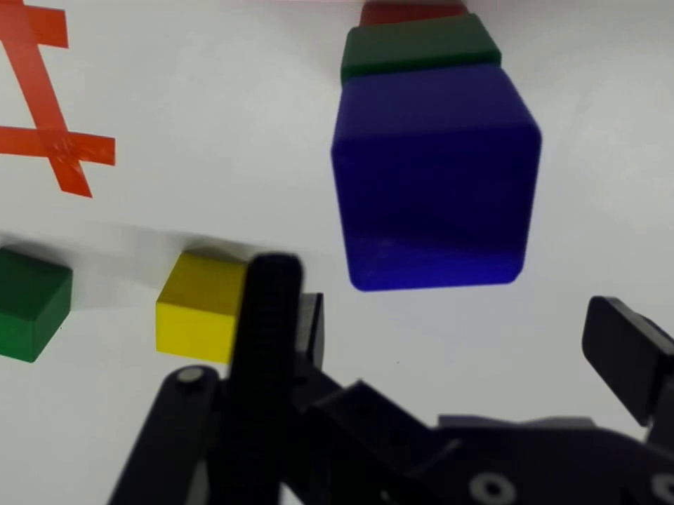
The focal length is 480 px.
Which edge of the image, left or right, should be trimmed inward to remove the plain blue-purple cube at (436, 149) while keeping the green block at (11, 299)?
right
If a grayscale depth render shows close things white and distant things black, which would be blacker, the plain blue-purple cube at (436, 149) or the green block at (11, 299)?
the green block
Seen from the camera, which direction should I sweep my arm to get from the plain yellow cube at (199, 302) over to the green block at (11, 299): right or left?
left
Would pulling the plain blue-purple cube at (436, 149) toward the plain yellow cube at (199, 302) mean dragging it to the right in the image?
no
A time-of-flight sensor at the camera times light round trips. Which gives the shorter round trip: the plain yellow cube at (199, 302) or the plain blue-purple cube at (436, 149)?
the plain blue-purple cube
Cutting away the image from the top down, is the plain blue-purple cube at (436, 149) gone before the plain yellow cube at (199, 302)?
yes
